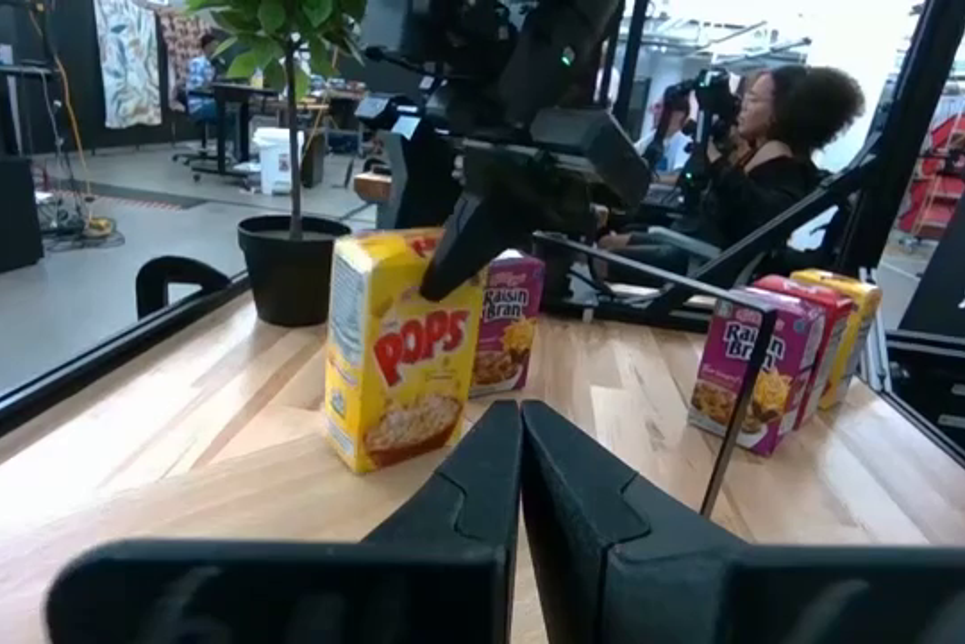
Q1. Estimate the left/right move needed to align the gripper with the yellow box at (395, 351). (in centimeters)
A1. 5.0 cm left, approximately.

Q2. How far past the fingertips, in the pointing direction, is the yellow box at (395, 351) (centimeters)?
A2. About 18.1 cm, forward only.

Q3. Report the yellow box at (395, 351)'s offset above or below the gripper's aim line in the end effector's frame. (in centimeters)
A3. The gripper should go 5.9 cm down.

